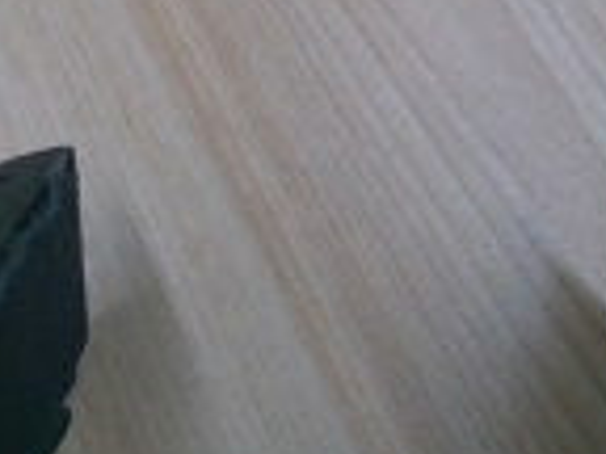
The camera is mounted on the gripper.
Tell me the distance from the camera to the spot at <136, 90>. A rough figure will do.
12 centimeters
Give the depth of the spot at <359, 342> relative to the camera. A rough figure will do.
11 centimeters
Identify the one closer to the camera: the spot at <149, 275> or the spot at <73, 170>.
the spot at <73, 170>
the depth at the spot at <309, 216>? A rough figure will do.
11 centimeters
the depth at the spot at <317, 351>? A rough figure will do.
11 centimeters
